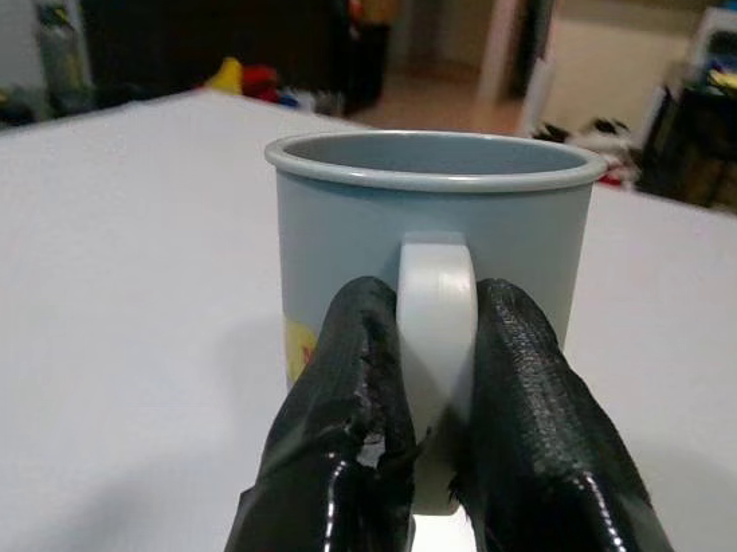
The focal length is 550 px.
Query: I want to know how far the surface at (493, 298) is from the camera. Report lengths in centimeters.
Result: Approximately 8.2 centimetres.
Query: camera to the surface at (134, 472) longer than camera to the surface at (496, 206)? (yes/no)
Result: Yes.
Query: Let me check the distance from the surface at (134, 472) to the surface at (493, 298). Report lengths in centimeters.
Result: Approximately 22.8 centimetres.
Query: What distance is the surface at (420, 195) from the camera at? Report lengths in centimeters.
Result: Approximately 10.0 centimetres.
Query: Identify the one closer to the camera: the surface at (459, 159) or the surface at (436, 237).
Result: The surface at (436, 237).
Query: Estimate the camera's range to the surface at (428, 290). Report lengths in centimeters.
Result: Approximately 8.0 centimetres.
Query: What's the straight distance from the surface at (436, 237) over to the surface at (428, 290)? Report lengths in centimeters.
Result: Approximately 2.3 centimetres.
